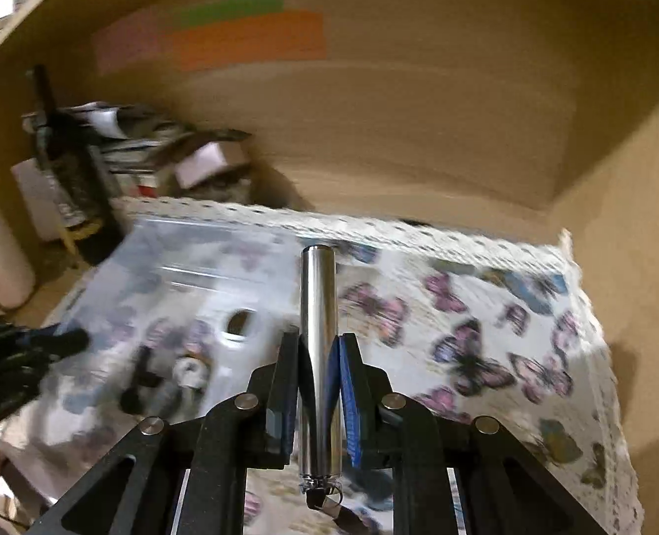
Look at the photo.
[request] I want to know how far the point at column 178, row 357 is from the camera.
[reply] about 0.237 m
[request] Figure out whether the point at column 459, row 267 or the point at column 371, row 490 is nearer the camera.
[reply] the point at column 371, row 490
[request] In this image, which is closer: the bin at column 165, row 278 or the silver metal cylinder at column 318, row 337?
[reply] the silver metal cylinder
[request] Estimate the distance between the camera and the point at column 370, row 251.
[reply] about 0.340 m
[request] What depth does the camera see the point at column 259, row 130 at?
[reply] about 0.373 m
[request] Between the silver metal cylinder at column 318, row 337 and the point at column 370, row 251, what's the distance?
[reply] about 0.239 m
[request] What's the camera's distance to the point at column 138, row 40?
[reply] about 0.285 m
